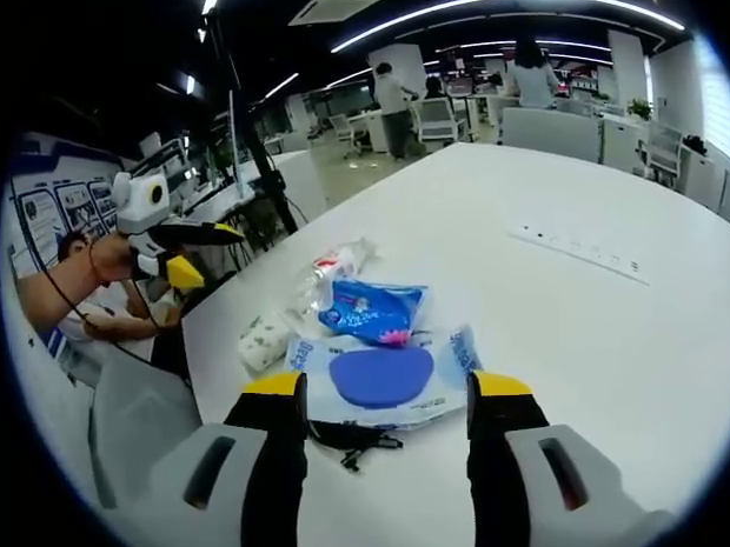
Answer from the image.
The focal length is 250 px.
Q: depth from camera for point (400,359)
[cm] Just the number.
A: 25.4
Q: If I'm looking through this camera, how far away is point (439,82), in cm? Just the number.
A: 223.1
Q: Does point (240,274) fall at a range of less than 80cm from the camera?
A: Yes
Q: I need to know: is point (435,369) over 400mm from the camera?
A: No
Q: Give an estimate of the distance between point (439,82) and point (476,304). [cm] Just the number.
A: 311.1
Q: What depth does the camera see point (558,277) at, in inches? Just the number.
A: 11.1
